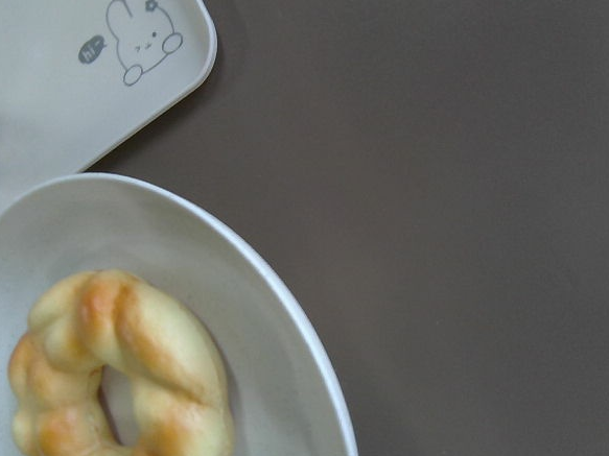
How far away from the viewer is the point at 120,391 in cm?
19.3

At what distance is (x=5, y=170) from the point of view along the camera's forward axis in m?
0.426

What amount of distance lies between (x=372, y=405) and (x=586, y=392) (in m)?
0.130

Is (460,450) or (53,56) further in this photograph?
(53,56)

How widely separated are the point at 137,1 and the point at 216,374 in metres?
0.303

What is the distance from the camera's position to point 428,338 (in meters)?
0.309

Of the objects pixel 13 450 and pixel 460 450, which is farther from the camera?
pixel 460 450

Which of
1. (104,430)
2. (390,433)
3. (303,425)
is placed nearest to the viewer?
(303,425)

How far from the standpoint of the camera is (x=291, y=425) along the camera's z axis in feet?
0.565

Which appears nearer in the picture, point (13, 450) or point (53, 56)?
point (13, 450)

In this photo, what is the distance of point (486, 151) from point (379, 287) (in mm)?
108

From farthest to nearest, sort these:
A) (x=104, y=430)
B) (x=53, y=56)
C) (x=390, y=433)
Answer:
(x=53, y=56), (x=390, y=433), (x=104, y=430)

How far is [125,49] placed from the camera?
0.367 m

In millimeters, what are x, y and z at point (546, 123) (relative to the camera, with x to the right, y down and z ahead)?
(137, -59, 271)

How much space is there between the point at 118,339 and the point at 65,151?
281 mm

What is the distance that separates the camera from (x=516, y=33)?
0.891 ft

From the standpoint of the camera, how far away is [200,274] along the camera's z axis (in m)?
0.178

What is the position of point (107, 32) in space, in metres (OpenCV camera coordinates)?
(-0.151, -0.150, 0.371)

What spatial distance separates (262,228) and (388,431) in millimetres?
163

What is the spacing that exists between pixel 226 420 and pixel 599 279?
8.72 inches

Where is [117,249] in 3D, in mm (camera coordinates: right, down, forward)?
(-72, 8, 187)

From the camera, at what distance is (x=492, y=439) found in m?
0.302

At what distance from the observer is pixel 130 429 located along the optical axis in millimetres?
191
